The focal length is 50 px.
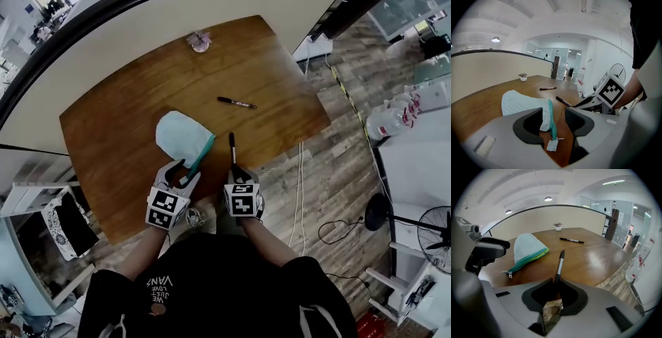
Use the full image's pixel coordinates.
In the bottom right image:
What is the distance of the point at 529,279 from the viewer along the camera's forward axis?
0.118m

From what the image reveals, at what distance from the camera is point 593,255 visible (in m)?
0.168

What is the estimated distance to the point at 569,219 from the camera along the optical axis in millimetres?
513

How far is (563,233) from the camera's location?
1.330 ft

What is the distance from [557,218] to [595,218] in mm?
582

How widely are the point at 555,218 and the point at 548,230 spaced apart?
0.170 metres

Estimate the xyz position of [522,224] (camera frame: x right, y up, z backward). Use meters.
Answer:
(-0.383, 0.321, -0.437)

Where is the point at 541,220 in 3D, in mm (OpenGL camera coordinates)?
(-165, 356, -466)

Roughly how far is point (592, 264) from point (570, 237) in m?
0.237

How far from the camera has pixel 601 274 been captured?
0.107m

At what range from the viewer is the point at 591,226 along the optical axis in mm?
606

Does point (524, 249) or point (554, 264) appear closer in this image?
point (554, 264)

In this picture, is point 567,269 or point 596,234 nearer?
point 567,269

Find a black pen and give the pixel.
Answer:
(560, 263)

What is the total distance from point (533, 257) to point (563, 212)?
1.894ft

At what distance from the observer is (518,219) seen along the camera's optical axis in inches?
15.60

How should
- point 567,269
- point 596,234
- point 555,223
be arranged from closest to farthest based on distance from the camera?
point 567,269 → point 596,234 → point 555,223

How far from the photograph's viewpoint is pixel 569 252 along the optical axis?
7.67 inches
